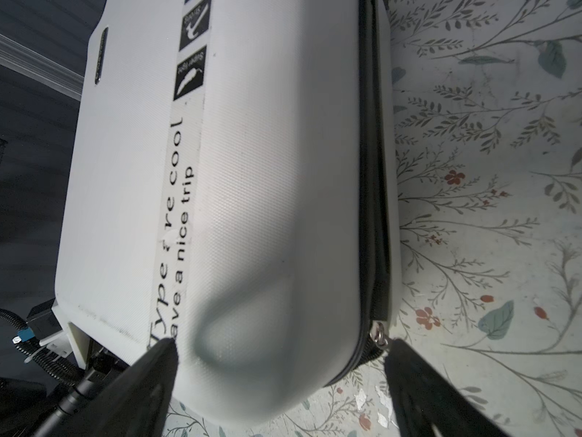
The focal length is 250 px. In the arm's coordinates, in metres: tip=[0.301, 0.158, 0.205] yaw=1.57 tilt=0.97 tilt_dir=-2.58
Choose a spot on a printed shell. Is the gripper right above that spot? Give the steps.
Printed shell: at (247, 189)
Going straight down, the gripper lands at: (398, 317)
Error right in the picture ~ -0.002 m
Error up in the picture ~ 0.058 m
Picture right, in the arm's axes = (cos(yaw), sin(yaw)) = (cos(1.57), sin(1.57)) = (0.001, 1.000)
Picture up, in the arm's axes = (-sin(yaw), cos(yaw)) = (-1.000, 0.001)
Move = error right * picture right + error up * picture up = -0.002 * (0.001, 1.000) + 0.058 * (-1.000, 0.001) = (-0.058, -0.002) m
Target = tip + move = (0.301, 0.158) + (-0.058, -0.002) = (0.243, 0.156) m
Length of the move = sqrt((-0.058)**2 + (-0.002)**2) = 0.058 m
Lined up (within 0.02 m)? 0.058 >= 0.02, so no
